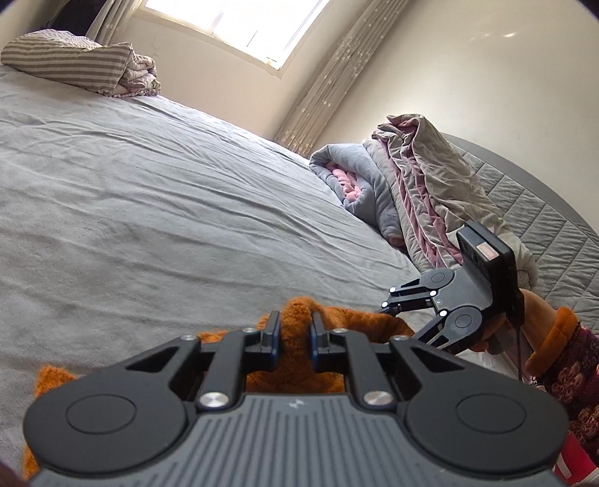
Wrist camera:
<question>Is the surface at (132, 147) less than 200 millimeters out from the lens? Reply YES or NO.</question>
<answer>NO</answer>
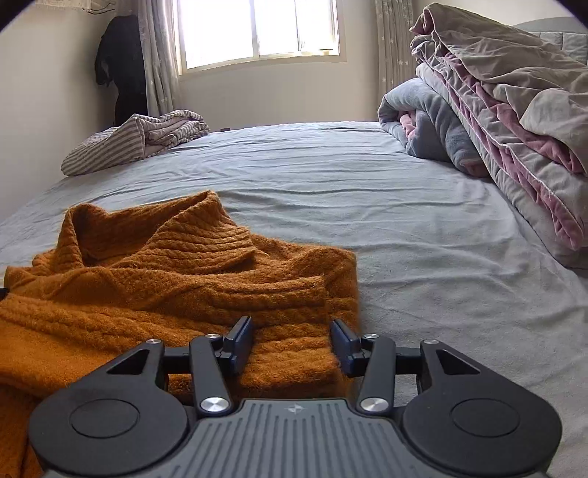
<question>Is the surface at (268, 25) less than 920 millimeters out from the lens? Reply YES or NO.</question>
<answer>NO</answer>
